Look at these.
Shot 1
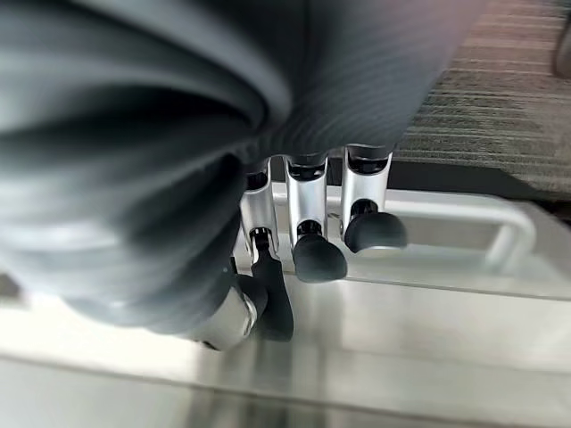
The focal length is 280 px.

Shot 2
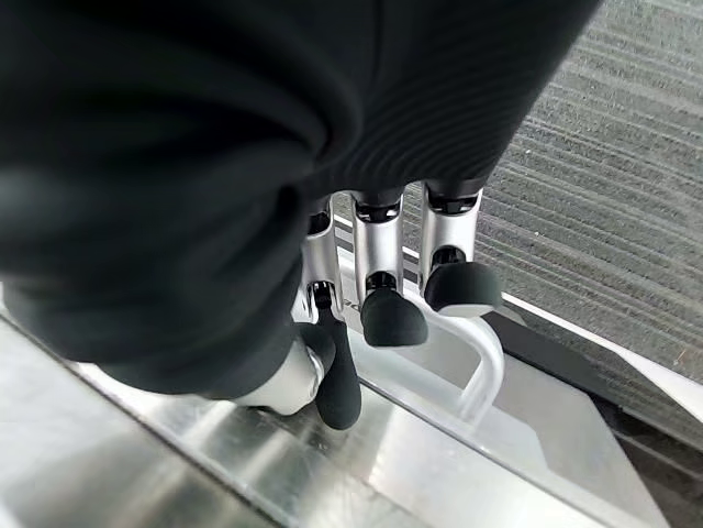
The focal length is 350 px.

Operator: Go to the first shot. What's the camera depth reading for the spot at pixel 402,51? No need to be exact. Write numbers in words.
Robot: three inches
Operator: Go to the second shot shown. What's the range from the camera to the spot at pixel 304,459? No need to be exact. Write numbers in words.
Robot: four inches
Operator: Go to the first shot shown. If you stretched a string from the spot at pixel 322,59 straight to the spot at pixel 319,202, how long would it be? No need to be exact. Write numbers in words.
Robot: three inches
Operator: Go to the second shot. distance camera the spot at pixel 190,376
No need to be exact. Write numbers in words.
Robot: three inches
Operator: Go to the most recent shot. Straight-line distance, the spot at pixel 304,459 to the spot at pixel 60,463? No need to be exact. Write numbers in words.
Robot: two inches
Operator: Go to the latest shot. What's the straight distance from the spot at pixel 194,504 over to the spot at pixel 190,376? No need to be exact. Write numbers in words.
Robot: two inches
